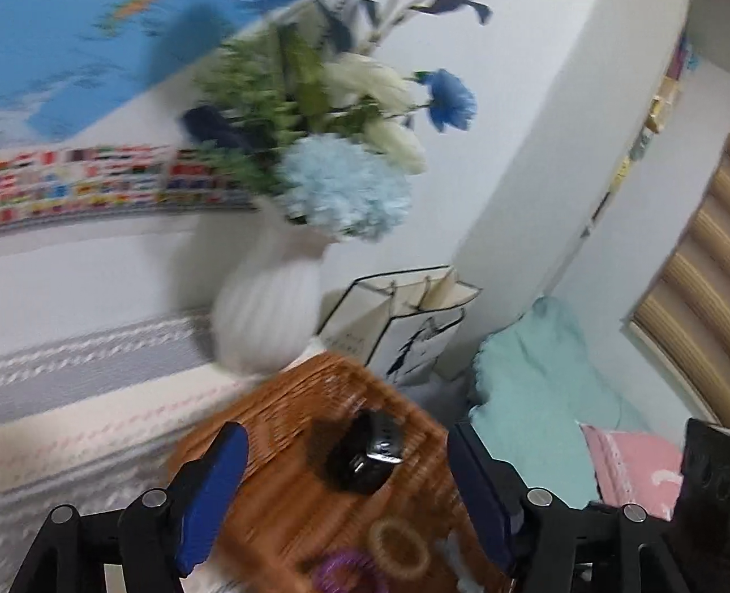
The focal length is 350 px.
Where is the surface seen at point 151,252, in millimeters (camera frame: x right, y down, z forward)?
(-184, -43, 261)

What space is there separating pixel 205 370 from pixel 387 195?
0.22 m

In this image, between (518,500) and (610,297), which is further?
(610,297)

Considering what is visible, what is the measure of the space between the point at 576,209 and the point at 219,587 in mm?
803

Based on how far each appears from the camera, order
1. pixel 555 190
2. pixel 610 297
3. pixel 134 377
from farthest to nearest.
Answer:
pixel 610 297 > pixel 555 190 > pixel 134 377

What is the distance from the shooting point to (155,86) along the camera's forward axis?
0.18 metres

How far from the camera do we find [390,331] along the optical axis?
46.6 centimetres

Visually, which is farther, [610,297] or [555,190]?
[610,297]

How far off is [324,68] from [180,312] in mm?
264

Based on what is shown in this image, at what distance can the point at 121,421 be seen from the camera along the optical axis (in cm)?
21.0

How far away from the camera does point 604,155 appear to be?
559 millimetres

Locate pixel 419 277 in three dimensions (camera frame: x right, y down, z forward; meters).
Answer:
(0.100, -0.036, 0.638)

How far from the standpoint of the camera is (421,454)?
0.890 feet

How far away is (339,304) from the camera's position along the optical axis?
50.0cm

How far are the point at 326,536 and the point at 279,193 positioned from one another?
0.23 meters

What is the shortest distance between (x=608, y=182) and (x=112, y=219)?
0.81 m

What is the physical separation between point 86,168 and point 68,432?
19.4 cm

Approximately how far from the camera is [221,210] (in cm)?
29.3

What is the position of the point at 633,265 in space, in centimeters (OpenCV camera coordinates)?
(99.5, -14.7, 101.1)

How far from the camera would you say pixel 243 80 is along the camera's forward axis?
19.0 centimetres

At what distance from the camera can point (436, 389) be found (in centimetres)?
50.9

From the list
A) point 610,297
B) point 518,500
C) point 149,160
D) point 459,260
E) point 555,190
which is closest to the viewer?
point 518,500
